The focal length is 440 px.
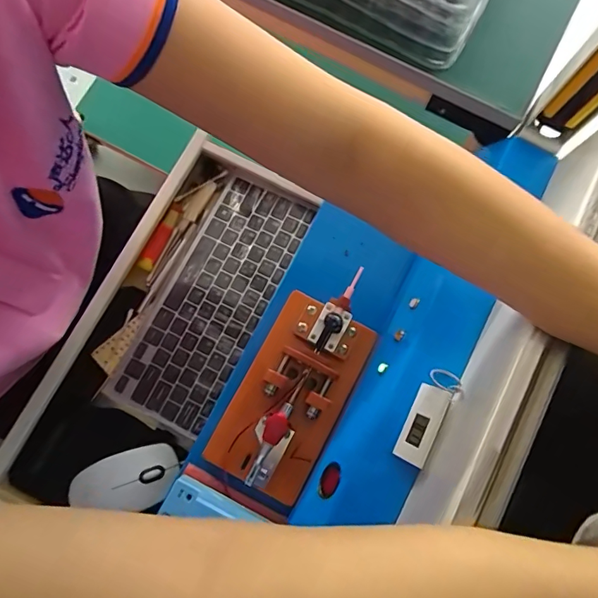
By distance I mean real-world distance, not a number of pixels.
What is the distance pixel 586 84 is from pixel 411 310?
0.672 feet

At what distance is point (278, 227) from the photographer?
1.622 feet

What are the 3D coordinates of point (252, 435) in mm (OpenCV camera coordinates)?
(-41, 120, 386)

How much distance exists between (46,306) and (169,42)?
20.9 cm

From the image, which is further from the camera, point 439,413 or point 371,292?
point 371,292

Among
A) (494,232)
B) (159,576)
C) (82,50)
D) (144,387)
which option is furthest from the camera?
(144,387)

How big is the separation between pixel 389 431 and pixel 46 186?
28.3 centimetres

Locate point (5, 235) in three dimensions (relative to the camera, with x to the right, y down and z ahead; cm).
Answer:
(-18.3, -4.0, 27.5)

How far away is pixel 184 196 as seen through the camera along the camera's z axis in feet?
1.672

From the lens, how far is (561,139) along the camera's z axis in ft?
1.191

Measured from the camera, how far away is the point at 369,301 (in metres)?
0.415

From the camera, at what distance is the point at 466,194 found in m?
0.243

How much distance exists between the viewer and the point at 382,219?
0.272 meters

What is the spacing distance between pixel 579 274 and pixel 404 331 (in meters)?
0.145

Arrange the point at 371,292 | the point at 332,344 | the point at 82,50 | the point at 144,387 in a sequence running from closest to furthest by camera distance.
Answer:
the point at 82,50 → the point at 332,344 → the point at 371,292 → the point at 144,387

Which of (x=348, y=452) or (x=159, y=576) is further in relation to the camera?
(x=348, y=452)

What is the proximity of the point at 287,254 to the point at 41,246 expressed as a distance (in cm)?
24.9

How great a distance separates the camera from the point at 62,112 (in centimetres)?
24.7

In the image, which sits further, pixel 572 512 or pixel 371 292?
pixel 371 292

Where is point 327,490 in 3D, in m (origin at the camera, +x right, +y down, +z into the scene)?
(0.022, 0.144, 0.333)

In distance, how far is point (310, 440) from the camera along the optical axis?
38.7cm

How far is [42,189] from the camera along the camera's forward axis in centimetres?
26.2

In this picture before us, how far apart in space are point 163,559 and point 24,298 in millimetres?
209
